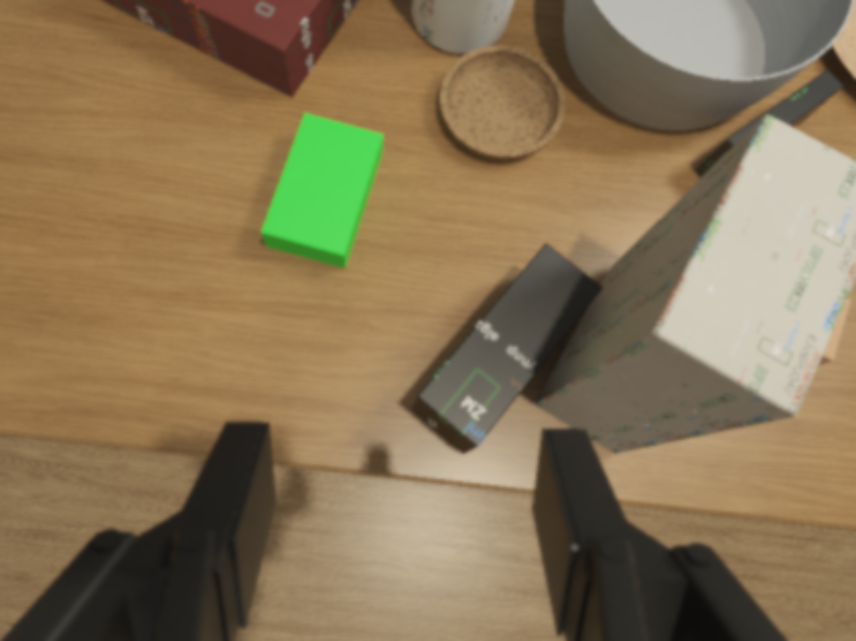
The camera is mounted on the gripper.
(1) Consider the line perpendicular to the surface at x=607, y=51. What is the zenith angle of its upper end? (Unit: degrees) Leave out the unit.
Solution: 84
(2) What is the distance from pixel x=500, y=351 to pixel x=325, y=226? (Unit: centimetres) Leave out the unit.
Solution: 12.7
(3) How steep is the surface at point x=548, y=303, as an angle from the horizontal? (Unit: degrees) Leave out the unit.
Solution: 0
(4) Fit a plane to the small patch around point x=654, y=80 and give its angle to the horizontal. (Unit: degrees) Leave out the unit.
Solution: 85
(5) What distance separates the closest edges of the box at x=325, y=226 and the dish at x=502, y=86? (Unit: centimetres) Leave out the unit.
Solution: 4.3
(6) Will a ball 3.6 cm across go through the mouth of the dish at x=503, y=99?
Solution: Yes
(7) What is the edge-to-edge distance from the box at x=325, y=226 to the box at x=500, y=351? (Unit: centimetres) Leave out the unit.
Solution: 8.5
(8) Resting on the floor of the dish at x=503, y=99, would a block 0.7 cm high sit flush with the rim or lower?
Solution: Yes
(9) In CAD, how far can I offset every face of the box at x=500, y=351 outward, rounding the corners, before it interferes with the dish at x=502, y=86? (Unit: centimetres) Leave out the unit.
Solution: 7.2
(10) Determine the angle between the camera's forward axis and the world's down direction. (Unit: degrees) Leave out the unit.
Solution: 15
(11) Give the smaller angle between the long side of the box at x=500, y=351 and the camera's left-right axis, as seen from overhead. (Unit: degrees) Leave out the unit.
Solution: 51
